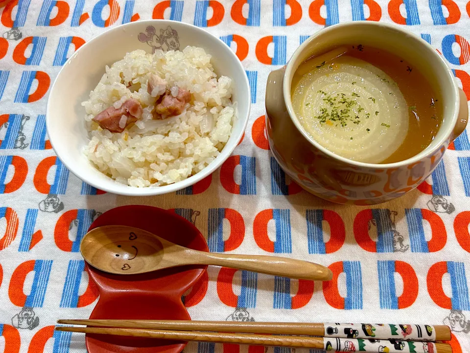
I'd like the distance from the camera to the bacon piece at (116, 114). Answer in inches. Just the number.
10.4

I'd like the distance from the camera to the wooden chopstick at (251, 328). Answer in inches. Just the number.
9.7

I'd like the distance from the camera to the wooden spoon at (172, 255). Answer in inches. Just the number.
10.2

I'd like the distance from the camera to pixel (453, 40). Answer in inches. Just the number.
12.9

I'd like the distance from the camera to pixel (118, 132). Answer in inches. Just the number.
10.7

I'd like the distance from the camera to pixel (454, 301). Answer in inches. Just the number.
10.2

